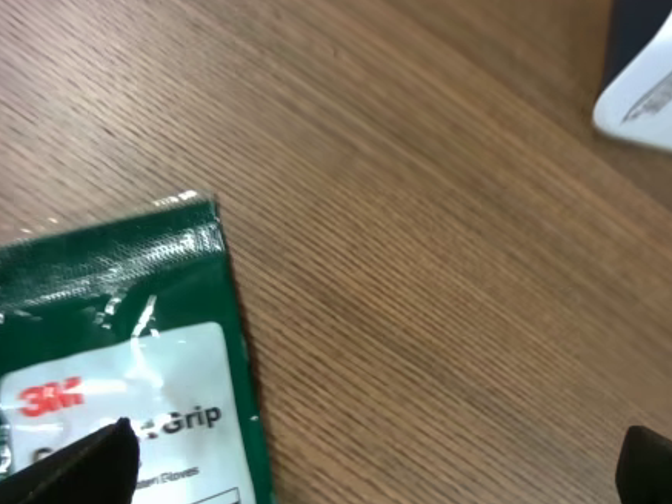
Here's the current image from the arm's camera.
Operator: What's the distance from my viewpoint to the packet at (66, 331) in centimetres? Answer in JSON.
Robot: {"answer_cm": 14.1}
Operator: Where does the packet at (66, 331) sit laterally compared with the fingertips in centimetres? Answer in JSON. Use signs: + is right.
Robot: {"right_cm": -8.9}
